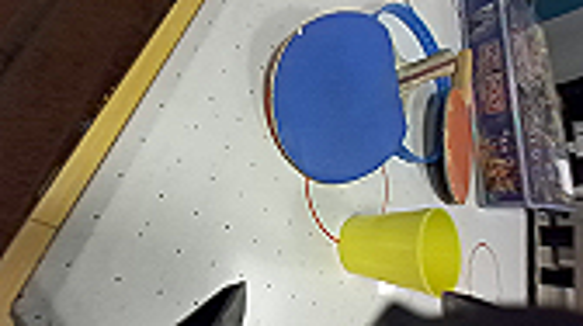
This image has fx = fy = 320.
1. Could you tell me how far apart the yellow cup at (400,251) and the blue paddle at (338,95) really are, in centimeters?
About 14.5 cm.
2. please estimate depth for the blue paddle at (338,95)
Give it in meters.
About 0.290 m.
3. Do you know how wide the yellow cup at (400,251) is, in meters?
About 0.054 m.
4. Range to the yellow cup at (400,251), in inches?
About 9.7 in.
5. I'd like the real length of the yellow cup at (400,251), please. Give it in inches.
About 4.2 in.
